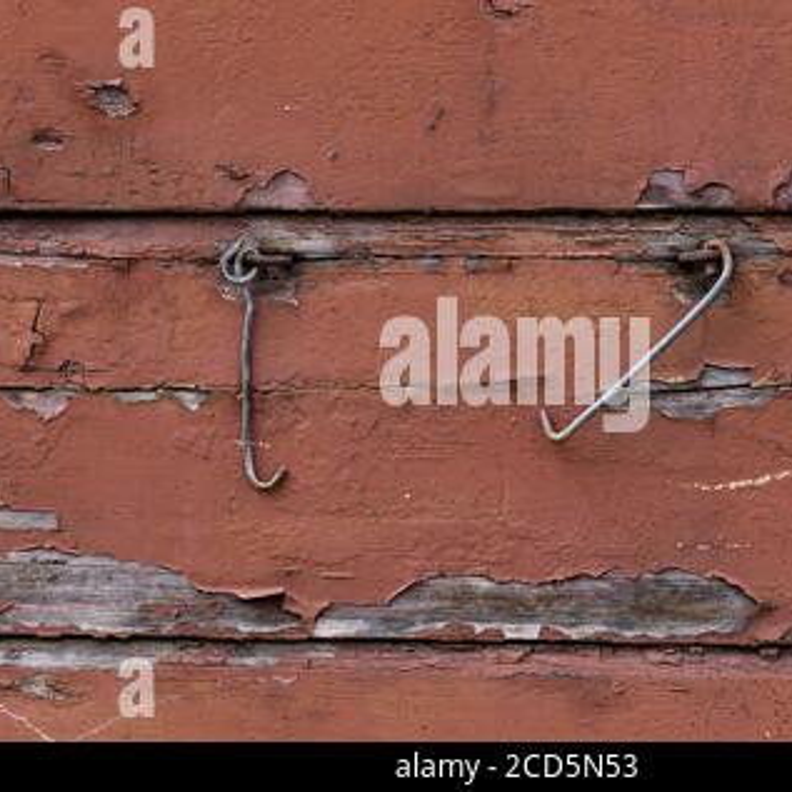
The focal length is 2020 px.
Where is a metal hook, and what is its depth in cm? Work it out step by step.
Location: (246, 358)
Edges: (236, 241), (261, 490)
Size in the image = sqrt((261 - 236)**2 + (490 - 241)**2) = 250 px
True size ~ 9.8 cm
Depth = focal length * true size / size in the image = 2020 * 9.8 / 250 = 79.2 cm
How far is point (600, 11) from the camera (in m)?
0.79
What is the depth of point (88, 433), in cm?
79.8
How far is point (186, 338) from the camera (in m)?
0.80
